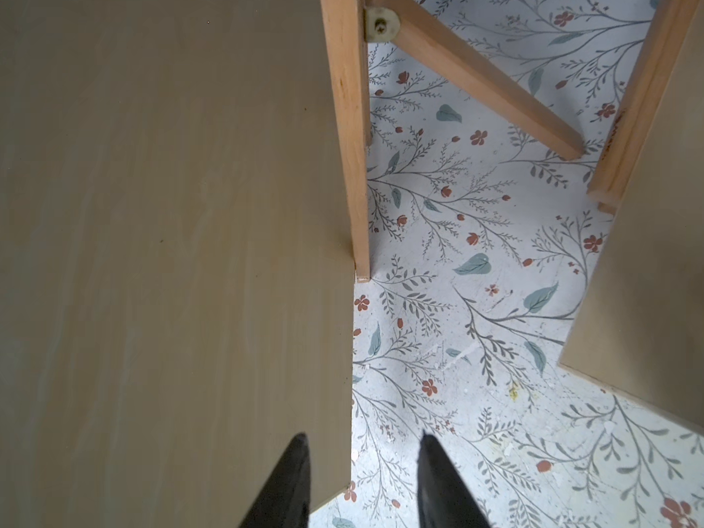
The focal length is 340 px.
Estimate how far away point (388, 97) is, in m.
0.419
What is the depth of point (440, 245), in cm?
34.5
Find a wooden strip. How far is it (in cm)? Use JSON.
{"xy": [423, 36], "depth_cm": 16.6}
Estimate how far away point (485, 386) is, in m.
0.297
